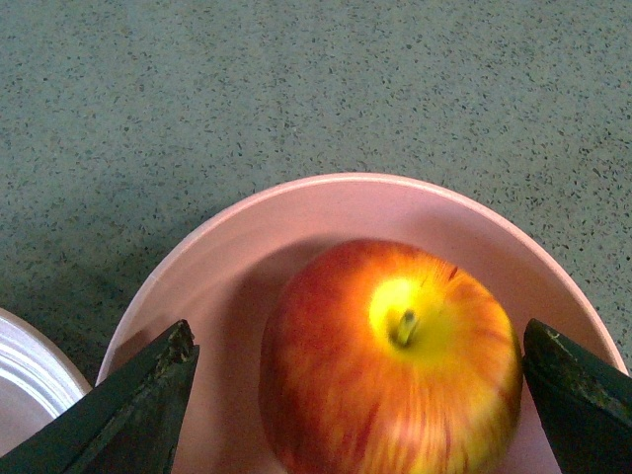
[request] Measure how far the point at (98, 152) and the point at (126, 439) are from each other. (in inches)
[reply] 6.2 in
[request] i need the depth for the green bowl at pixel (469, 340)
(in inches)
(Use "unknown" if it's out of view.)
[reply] unknown
[request] Find the apple. Give the pixel, then the depth in inches. (Use "unknown" if it's out of view.)
[reply] (390, 360), 3.4 in
